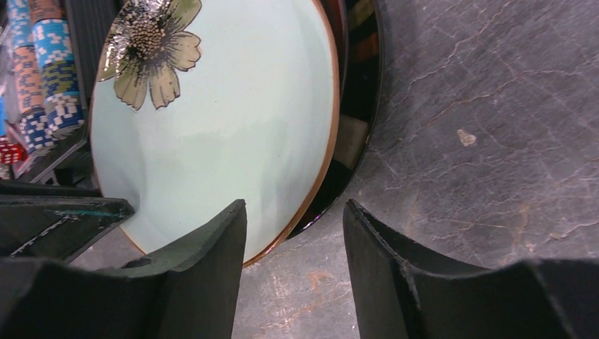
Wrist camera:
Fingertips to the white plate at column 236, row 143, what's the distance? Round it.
6cm
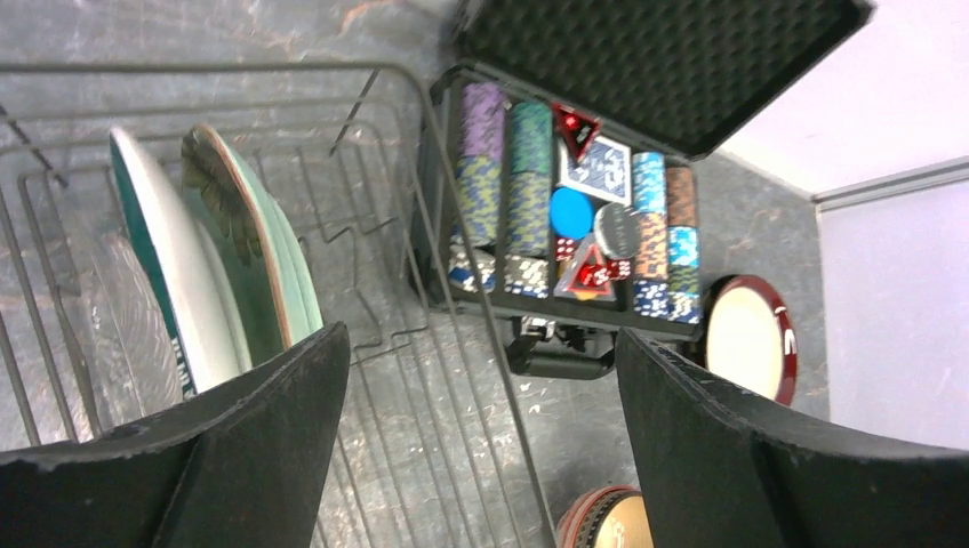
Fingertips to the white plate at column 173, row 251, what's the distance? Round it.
13cm
